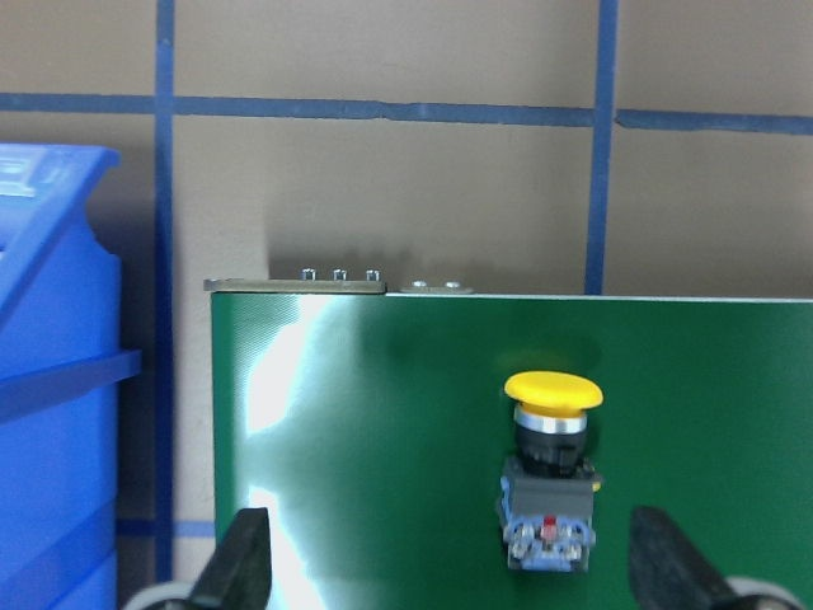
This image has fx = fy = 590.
true width of the yellow-capped button	0.02 m.
the yellow-capped button measured length	0.04 m.
